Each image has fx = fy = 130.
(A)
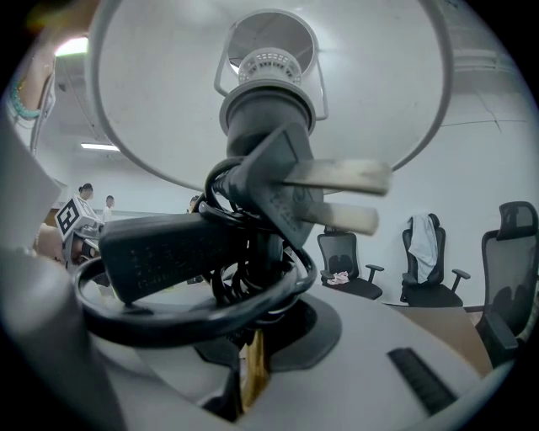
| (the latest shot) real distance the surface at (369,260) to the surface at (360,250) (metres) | 0.2 |
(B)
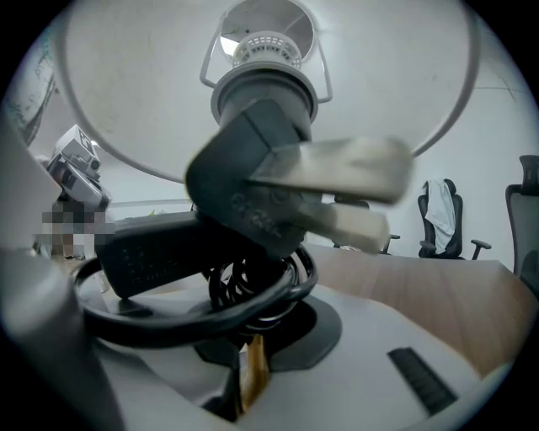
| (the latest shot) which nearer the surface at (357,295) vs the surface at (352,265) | surface at (357,295) |
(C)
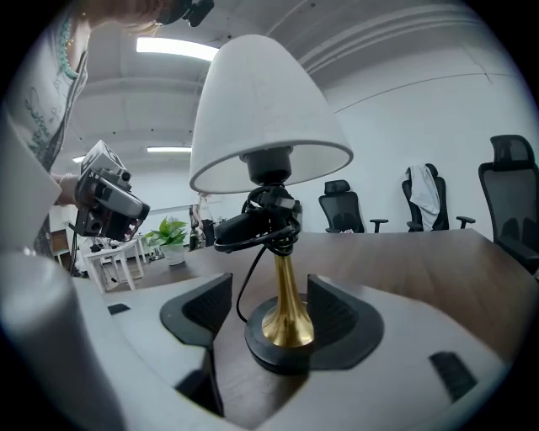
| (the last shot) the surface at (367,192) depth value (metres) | 1.3 |
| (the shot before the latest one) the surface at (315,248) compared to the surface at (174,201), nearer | surface at (315,248) |
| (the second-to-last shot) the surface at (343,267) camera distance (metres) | 0.3 |
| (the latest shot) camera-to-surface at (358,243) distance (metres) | 0.4 |
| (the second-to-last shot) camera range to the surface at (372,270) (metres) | 0.3 |
